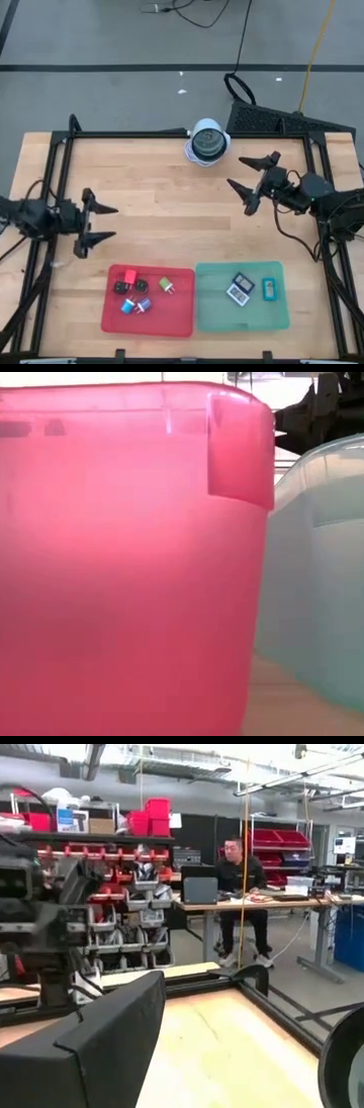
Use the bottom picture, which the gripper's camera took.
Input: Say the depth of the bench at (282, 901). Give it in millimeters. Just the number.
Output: 2501
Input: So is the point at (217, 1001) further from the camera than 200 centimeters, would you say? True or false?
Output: false
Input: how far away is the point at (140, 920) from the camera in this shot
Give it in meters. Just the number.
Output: 2.28
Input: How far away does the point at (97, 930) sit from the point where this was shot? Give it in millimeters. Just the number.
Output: 2209
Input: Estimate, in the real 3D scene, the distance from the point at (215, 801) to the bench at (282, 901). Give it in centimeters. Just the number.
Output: 298
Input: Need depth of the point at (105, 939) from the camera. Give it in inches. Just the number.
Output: 89
